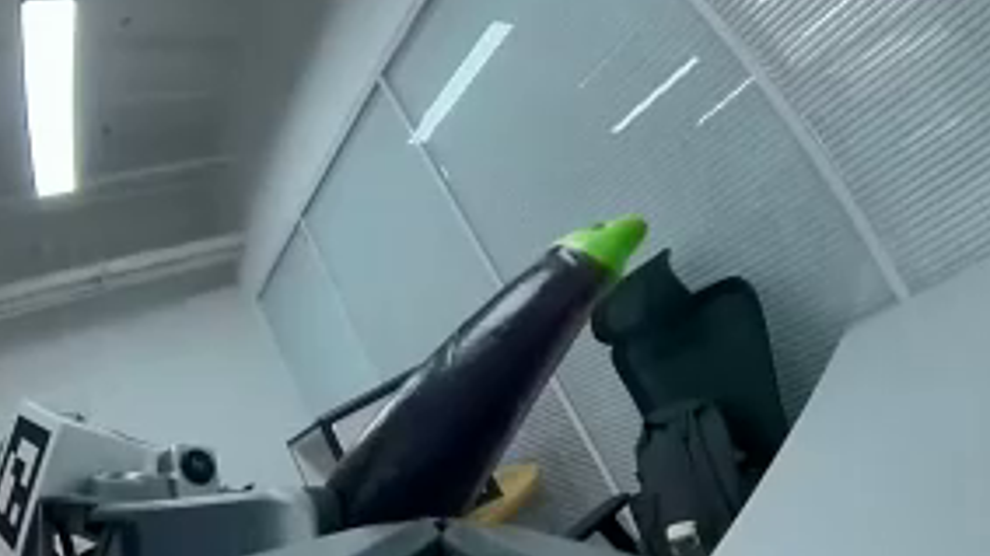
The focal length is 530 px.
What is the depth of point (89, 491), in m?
0.185
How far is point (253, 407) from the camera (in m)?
3.484
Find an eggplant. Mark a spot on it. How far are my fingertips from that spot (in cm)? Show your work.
Where the fingertips would meet: pixel (427, 524), depth: about 10.7 cm
Eggplant: pixel (481, 368), depth: about 15.4 cm
Ahead = object depth - fingertip depth = 15.4 - 10.7 = 4.7 cm
Right of the fingertips: about 1.3 cm
Down from the fingertips: about -2.6 cm
Total distance = sqrt(ahead^2 + right^2 + down^2) = sqrt(4.7^2 + 1.3^2 + (-2.6)^2) = 5.5 cm
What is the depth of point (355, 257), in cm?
267.7
